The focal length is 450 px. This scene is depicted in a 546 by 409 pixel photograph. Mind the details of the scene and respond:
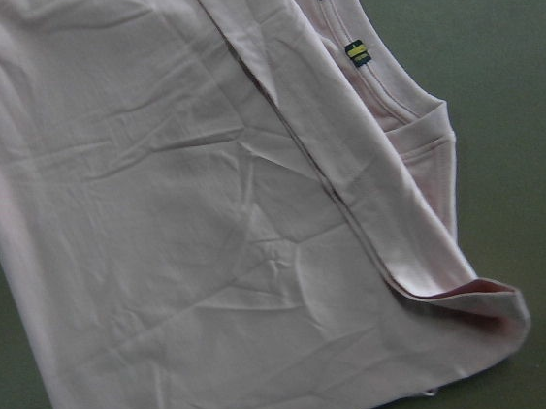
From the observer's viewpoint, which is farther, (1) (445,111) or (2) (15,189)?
(2) (15,189)

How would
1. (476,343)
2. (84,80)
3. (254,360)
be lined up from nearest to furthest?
(476,343) < (254,360) < (84,80)

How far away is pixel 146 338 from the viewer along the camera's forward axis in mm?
323

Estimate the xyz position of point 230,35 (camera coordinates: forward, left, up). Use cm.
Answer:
(31.4, 3.0, 11.8)

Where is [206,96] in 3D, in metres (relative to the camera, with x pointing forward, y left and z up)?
(0.318, 0.047, 0.077)

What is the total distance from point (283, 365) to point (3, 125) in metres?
0.294

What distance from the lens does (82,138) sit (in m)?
0.348

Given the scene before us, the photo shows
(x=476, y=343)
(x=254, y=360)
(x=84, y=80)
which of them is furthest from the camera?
(x=84, y=80)

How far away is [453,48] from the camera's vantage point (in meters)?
0.280

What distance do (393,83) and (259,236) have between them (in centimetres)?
13.3

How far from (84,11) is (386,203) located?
0.907ft

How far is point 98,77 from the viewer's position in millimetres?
349

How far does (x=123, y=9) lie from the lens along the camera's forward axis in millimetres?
342

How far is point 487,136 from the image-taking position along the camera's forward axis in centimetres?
27.2

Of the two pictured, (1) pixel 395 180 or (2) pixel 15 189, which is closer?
(1) pixel 395 180

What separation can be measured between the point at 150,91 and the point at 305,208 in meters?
0.145

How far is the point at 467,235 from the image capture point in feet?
0.893

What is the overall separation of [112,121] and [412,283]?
0.803 feet

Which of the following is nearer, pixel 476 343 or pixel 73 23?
pixel 476 343

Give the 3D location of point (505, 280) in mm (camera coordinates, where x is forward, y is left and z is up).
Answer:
(266, -138, -45)

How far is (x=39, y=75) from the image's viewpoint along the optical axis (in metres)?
0.366

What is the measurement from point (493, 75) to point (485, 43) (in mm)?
21

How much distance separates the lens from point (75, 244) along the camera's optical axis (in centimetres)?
34.7
